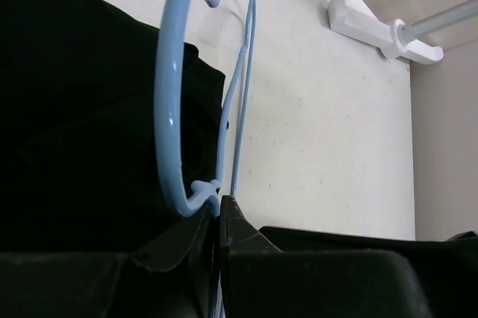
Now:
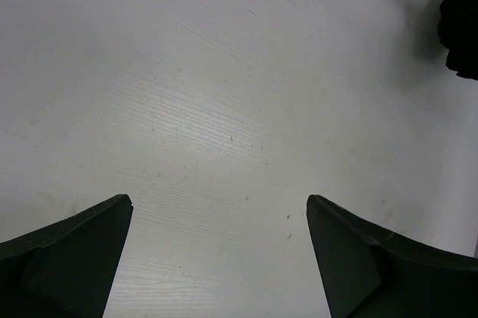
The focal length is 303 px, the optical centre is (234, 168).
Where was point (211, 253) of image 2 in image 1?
out of view
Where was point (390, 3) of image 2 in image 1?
out of view
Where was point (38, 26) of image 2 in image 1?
out of view
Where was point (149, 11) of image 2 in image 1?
out of view
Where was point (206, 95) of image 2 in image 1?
out of view
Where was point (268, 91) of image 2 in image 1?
out of view
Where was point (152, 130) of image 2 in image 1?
out of view
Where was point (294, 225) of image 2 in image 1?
out of view
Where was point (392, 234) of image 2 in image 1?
on the gripper
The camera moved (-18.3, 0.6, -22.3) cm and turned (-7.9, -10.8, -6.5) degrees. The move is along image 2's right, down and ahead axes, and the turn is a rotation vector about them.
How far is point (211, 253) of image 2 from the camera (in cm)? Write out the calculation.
In image 1: out of view, so can't triangulate
Depth: about 34.1 cm
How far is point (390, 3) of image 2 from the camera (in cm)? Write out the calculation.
In image 1: out of view, so can't triangulate
Depth: about 46.8 cm
